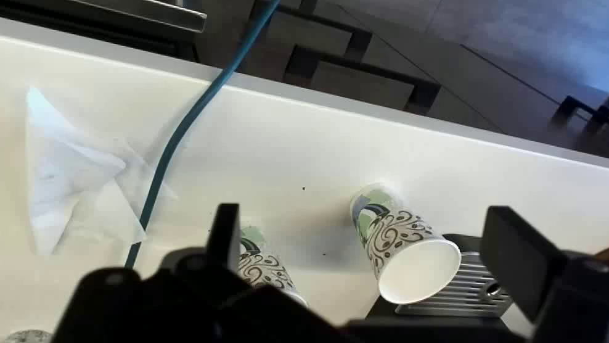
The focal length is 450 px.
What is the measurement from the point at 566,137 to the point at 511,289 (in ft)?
2.570

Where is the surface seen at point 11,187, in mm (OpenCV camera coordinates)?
(-268, 14, 396)

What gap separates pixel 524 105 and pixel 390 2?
745 mm

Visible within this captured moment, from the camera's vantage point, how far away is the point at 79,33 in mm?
408

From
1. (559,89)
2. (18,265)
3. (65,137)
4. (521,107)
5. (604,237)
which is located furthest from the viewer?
(559,89)

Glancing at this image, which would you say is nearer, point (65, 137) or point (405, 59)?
point (65, 137)

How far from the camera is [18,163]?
1.265 feet

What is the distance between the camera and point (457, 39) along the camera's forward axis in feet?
5.510

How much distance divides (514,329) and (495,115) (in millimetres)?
375

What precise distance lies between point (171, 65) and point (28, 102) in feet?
0.395

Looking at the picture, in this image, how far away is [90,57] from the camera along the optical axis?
356mm

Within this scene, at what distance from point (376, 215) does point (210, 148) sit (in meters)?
0.192

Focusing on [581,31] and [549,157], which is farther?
[581,31]

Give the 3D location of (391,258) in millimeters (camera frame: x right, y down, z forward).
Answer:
(84, 84, 446)

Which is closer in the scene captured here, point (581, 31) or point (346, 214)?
point (346, 214)

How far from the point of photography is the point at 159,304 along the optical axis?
108mm

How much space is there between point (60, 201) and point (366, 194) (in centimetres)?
31.9

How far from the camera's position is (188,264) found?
0.367ft

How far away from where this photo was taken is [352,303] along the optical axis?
63.8 centimetres

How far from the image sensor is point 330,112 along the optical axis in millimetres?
453

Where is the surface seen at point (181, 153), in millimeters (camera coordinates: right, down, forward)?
(-118, -17, 428)

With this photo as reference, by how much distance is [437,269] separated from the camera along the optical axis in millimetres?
467

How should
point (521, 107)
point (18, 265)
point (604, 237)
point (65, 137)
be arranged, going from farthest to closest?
1. point (521, 107)
2. point (604, 237)
3. point (18, 265)
4. point (65, 137)
